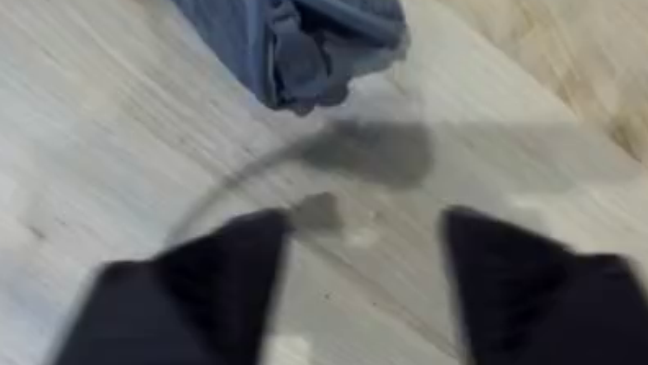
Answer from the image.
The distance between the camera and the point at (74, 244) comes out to 306 mm.
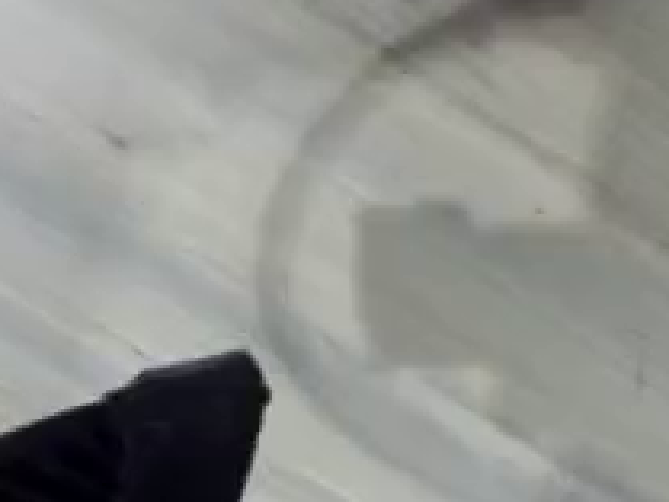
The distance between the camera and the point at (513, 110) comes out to 401 mm.
